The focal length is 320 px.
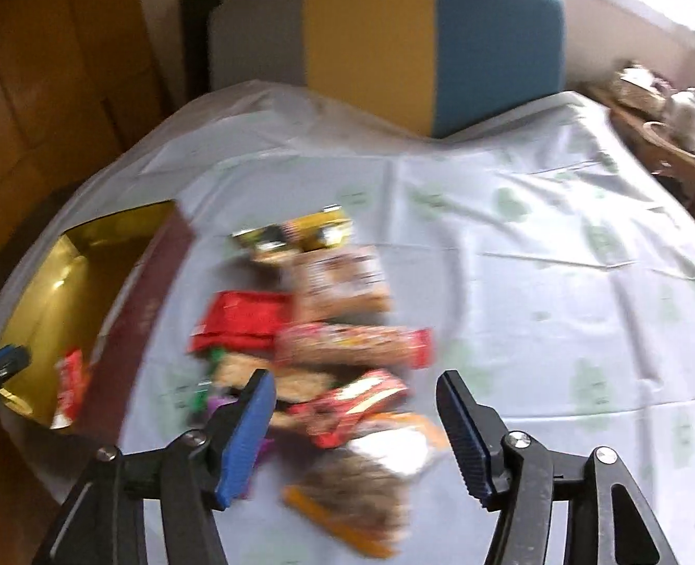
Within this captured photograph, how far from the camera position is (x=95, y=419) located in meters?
0.175

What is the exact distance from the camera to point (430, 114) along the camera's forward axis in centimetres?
79.7

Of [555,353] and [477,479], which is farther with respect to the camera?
[555,353]

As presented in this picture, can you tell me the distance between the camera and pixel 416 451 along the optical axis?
0.172 m

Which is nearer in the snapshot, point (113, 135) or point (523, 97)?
point (523, 97)

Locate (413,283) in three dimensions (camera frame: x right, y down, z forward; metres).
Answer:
(0.060, 0.001, 0.288)

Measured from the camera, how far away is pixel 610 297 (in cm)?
25.0

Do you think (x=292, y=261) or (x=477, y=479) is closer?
(x=477, y=479)

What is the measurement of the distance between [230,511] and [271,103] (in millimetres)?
854

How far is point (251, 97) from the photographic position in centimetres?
76.4

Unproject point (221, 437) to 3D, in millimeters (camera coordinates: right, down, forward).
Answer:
(-32, 39, 70)

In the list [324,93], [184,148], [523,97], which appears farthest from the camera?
[324,93]

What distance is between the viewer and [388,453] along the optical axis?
0.552 ft

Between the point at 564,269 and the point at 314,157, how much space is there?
0.361 m

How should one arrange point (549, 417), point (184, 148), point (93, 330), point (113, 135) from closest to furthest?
point (549, 417), point (93, 330), point (184, 148), point (113, 135)

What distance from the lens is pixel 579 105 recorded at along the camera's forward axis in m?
0.592

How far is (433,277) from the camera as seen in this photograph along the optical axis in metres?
0.290

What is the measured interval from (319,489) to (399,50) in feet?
3.058

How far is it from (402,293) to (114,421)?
0.917 ft

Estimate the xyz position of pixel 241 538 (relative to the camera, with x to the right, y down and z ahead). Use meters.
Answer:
(-0.073, 0.172, 0.157)

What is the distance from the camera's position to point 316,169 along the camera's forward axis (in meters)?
0.421

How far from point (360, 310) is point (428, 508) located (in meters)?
0.160

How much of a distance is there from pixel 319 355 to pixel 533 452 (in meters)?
0.171
